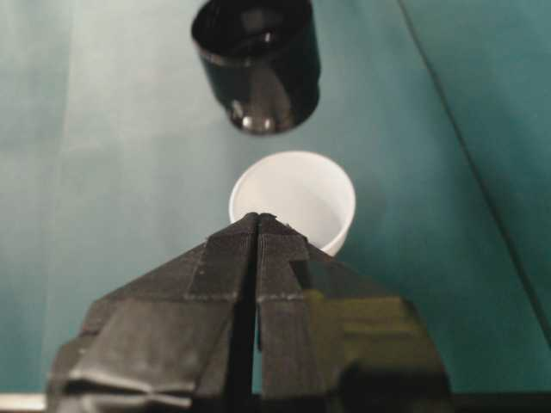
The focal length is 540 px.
### What distance separates the point at (155, 150) from the camera? Reply in plain English.
From the look of it, the point at (155, 150) is 47.6cm from the camera.

### How far does the camera sit from the point at (337, 176)? Reply in plain English.
The camera sees the point at (337, 176) at a depth of 34.3cm.

### The point at (7, 271) — depth? Reply in plain English.
The camera sees the point at (7, 271) at a depth of 43.0cm.

### From the viewpoint of this shot, is the point at (67, 146) under 20cm away?
no

### How far away does the point at (431, 90) sit from the point where this was shot? Reply in plain English.
Measured from the camera, the point at (431, 90) is 46.0cm away.

### The point at (478, 159) and the point at (500, 41): which one is nearer to the camera? Reply in plain English.
The nearer to the camera, of the point at (478, 159) and the point at (500, 41), is the point at (478, 159).

